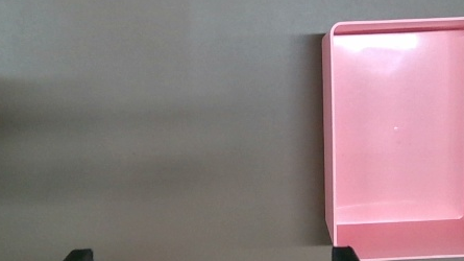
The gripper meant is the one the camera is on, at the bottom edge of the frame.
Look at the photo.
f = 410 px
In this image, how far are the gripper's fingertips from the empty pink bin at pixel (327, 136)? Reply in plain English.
The empty pink bin at pixel (327, 136) sits 17.4 in from the gripper's fingertips.
